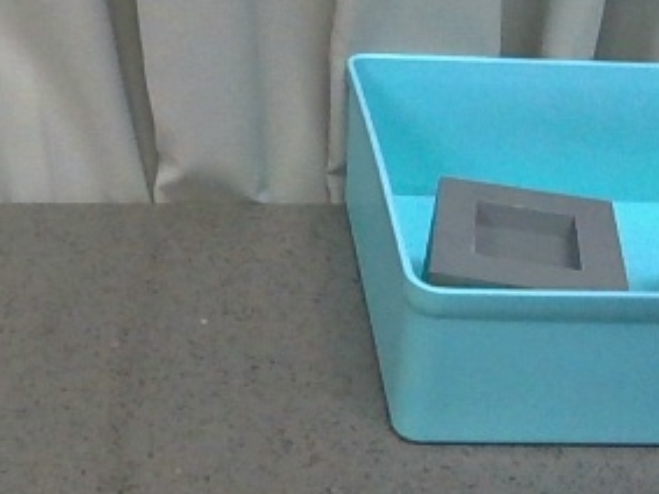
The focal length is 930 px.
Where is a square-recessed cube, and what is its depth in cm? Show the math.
Pixel: (497, 234)
Endpoints: (432, 231), (619, 238)
Span in the image = √((619 - 432)² + (238 - 231)²) = 187 px
Actual span ≈ 9.3 cm
Depth = focal length × actual span / span in the image = 930 × 9.3 / 187 = 46.3 cm
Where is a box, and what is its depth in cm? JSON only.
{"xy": [462, 348], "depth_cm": 40.7}
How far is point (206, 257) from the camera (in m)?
0.581
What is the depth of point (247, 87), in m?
0.583
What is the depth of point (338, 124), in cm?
60.3
